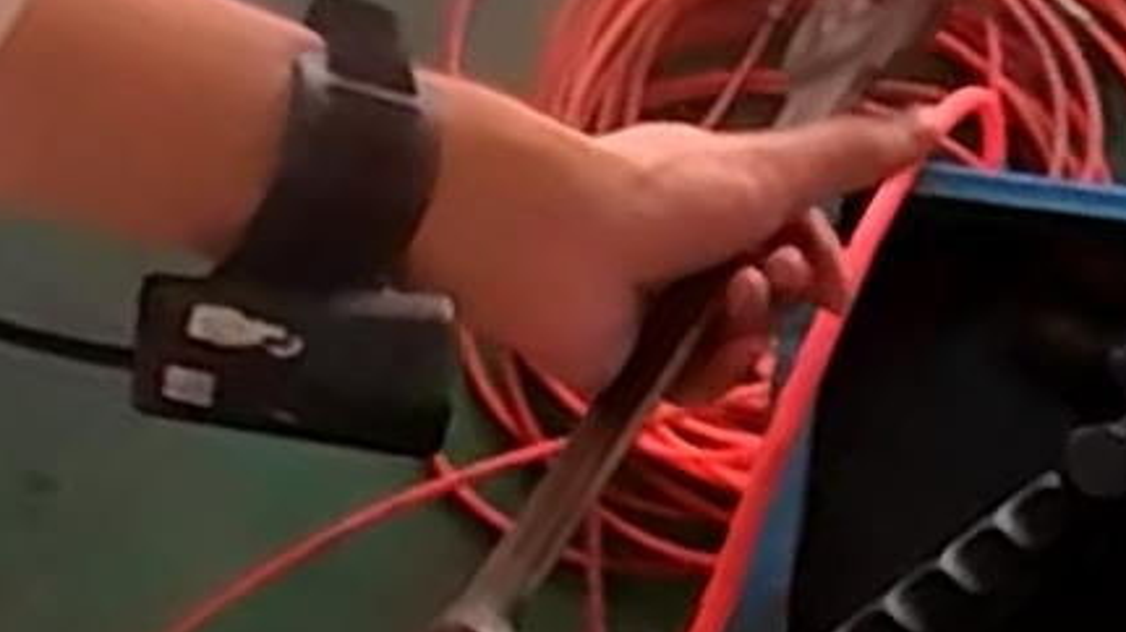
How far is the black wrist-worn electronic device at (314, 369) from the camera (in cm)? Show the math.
Edges: (132, 337), (455, 383)
Real size ≈ 7.3 cm
Apparent size = √((455 - 132)² + (383 - 337)²) = 326 px
Focal length ≈ 2020 px
Distance from the camera = focal length × real size / apparent size = 2020 × 7.3 / 326 = 45.2 cm
